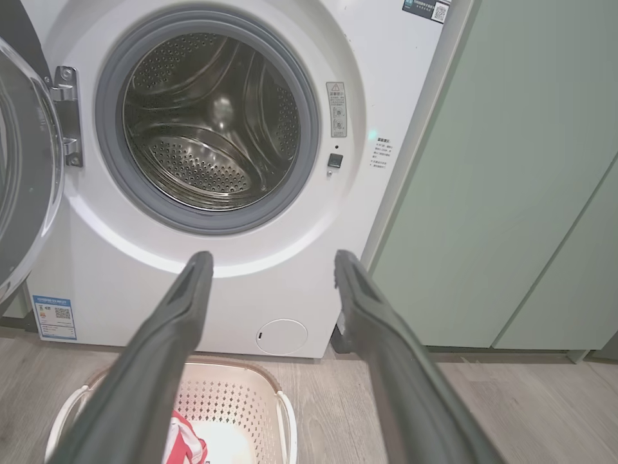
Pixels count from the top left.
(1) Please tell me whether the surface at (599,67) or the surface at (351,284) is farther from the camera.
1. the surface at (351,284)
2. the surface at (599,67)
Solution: 2.
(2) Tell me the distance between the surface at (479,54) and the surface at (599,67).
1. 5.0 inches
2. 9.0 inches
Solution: 2.
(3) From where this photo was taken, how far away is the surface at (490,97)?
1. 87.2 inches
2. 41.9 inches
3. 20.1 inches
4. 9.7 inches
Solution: 3.
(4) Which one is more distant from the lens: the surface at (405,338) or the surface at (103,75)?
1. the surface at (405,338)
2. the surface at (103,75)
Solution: 2.
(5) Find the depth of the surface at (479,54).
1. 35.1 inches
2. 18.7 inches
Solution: 2.
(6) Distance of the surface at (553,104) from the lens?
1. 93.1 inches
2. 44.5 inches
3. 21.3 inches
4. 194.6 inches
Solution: 3.
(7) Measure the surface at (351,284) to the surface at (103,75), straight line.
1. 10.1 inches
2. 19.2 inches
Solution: 2.
